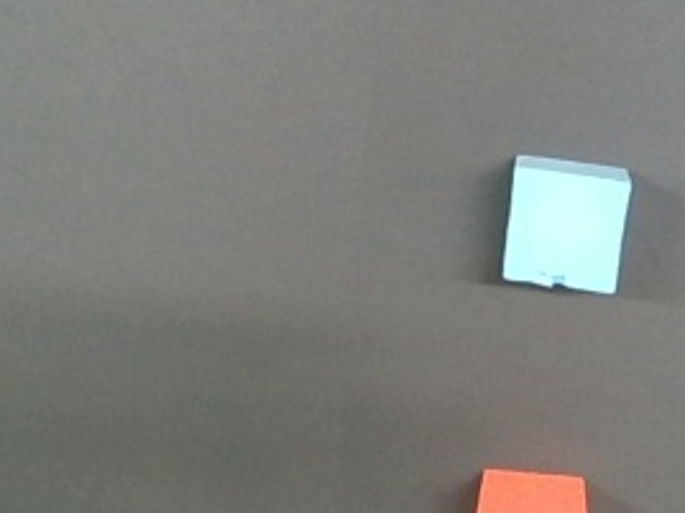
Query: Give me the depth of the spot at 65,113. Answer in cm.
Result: The camera is 61 centimeters from the spot at 65,113.
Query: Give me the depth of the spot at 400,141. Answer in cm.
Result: The camera is 57 centimeters from the spot at 400,141.
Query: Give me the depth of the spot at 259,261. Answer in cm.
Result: The camera is 60 centimeters from the spot at 259,261.
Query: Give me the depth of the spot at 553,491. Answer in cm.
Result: The camera is 58 centimeters from the spot at 553,491.
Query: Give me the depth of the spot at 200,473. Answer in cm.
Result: The camera is 64 centimeters from the spot at 200,473.
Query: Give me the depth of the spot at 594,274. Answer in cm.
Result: The camera is 51 centimeters from the spot at 594,274.
